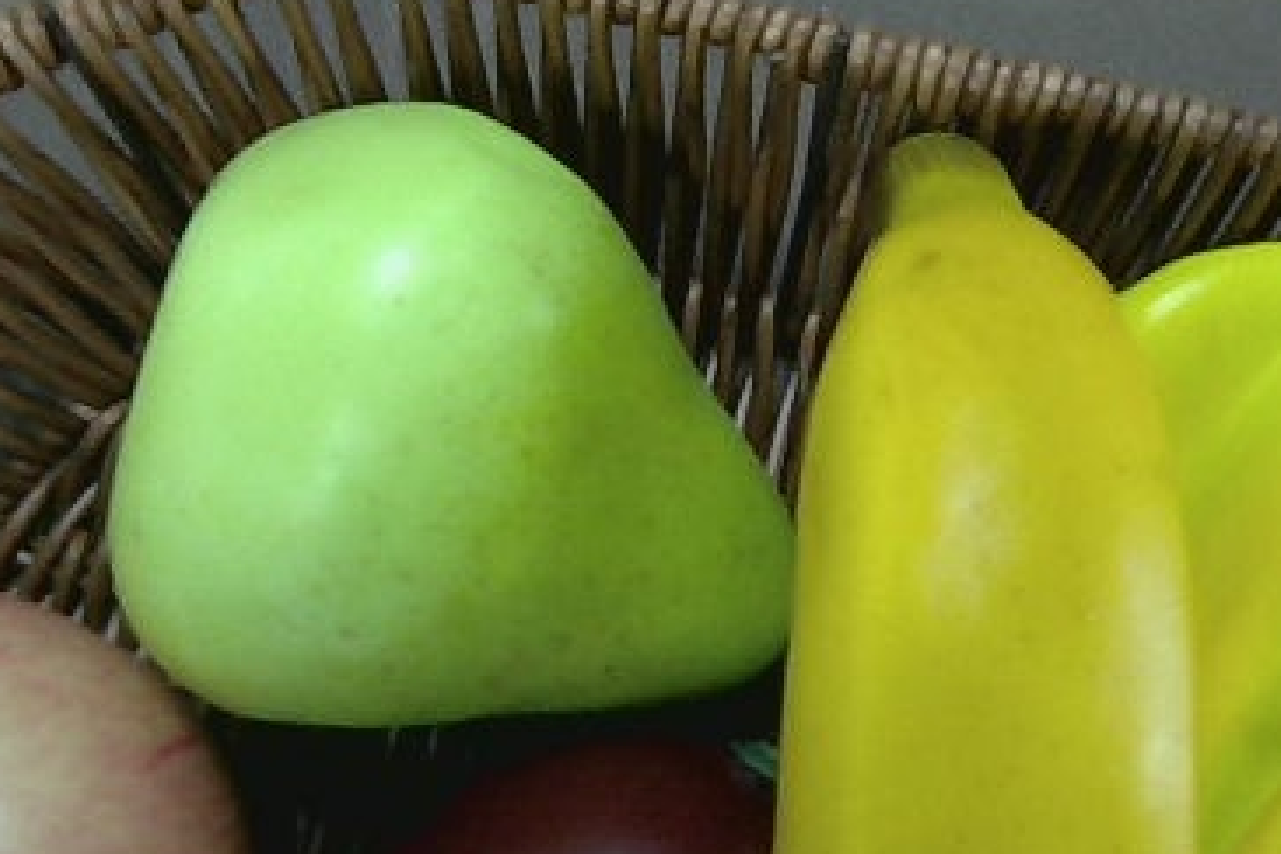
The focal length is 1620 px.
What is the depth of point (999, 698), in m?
0.128
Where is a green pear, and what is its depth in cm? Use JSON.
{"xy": [435, 477], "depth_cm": 17.7}
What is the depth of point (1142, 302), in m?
0.183
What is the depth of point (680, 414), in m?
0.199
